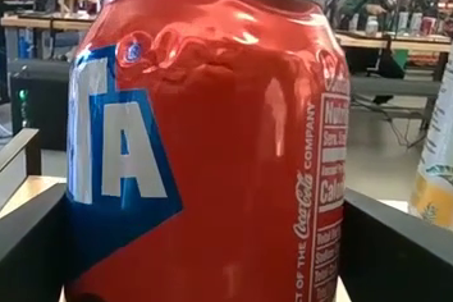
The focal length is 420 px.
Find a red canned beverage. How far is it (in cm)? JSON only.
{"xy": [207, 122], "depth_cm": 7.2}
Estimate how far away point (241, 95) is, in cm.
7.2
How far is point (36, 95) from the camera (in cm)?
275.4
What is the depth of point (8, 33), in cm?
330.6
